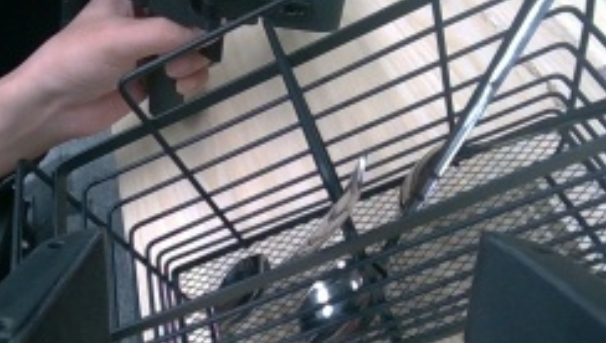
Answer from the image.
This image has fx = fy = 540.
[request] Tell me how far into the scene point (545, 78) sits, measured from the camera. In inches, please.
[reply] Close to 10.2 in.
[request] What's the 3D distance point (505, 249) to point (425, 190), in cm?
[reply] Straight line: 13.2 cm.
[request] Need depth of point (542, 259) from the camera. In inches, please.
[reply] 3.5 in from the camera.
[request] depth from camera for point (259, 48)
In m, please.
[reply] Close to 0.403 m.
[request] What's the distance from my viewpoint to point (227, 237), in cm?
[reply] Its depth is about 30.2 cm.
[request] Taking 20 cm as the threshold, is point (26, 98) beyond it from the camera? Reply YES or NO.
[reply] YES
